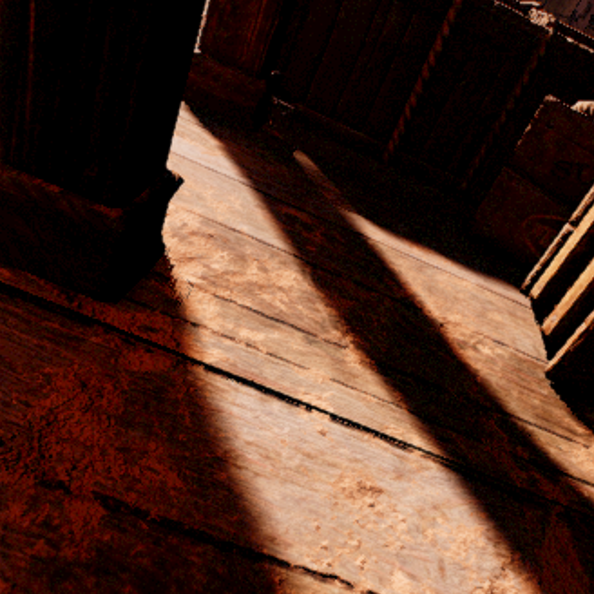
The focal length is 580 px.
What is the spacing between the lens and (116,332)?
1.16 meters

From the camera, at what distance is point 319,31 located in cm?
307

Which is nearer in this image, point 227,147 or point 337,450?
point 337,450

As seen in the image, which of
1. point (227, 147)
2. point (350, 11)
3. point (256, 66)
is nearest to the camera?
point (227, 147)

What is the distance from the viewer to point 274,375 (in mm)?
1221

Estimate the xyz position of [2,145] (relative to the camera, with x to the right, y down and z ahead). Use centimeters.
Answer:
(-54, -26, 113)

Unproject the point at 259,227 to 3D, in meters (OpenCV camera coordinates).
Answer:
(-0.11, -0.20, 1.87)

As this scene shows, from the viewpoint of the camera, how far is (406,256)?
2.13 metres

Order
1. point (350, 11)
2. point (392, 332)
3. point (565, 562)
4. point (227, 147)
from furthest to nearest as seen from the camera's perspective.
point (350, 11) → point (227, 147) → point (392, 332) → point (565, 562)

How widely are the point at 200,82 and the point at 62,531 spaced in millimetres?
2235

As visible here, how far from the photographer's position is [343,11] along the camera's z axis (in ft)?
9.92

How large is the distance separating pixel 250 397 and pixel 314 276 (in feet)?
2.19

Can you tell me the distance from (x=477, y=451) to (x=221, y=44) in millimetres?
2015

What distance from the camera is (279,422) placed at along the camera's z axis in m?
1.10

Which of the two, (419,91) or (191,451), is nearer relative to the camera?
(191,451)

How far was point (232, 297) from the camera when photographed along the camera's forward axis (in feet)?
4.82

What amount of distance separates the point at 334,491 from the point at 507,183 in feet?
6.42

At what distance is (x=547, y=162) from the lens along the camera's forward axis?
248cm

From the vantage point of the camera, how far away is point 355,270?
6.14 ft

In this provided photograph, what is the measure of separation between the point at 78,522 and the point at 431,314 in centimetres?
131

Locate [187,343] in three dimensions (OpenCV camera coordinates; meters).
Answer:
(-0.23, 0.10, 1.20)

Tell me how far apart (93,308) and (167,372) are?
0.21 metres

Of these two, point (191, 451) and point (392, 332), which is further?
point (392, 332)
